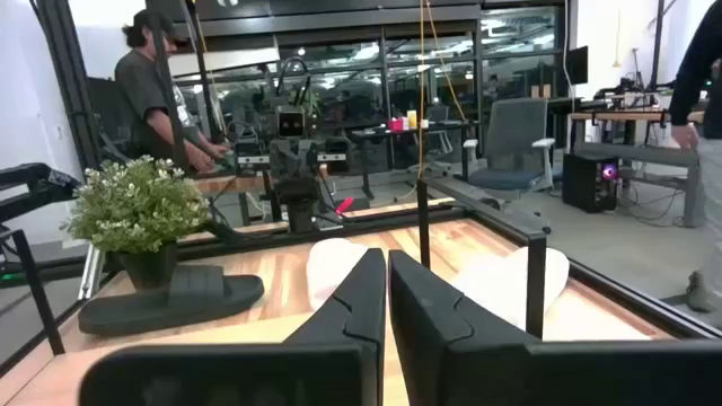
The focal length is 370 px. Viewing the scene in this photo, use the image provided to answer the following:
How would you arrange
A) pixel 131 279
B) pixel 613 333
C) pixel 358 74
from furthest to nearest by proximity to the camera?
pixel 358 74, pixel 131 279, pixel 613 333

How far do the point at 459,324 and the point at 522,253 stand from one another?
20.33 inches

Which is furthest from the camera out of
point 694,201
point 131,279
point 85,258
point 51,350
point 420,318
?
point 694,201

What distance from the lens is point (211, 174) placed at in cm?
185.2

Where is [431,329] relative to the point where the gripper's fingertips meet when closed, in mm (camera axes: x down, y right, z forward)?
(5, 3, -42)

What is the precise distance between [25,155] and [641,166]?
19.810 ft

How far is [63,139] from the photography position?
409.8cm

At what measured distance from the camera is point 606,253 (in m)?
2.389

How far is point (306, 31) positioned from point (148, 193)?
14.929ft

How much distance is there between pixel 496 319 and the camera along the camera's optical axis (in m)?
0.065

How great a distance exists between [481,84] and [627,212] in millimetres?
2468

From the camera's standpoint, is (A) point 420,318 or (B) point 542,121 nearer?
(A) point 420,318

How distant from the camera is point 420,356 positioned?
7.6cm

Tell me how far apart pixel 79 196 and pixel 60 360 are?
0.219m

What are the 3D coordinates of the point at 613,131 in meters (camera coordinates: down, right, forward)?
(-0.668, 2.426, 3.458)

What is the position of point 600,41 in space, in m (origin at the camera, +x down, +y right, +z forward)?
(-1.825, 2.758, 4.127)

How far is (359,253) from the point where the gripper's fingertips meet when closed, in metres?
0.455

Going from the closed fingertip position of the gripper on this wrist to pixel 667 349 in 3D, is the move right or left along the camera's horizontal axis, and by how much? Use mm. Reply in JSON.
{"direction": "right", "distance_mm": 19}

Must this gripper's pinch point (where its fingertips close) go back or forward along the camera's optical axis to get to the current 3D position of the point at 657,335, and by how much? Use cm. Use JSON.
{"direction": "forward", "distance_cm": 26.8}

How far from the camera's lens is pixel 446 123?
455.5 cm

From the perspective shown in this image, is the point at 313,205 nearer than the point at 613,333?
No

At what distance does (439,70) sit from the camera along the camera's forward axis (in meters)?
4.756

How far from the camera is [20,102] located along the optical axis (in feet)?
12.200

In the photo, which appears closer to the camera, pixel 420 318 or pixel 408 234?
pixel 420 318

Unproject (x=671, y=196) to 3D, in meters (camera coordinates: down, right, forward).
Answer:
(-0.043, 2.874, 3.323)

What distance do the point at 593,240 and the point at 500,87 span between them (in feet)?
9.407

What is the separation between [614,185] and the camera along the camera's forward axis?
308.3cm
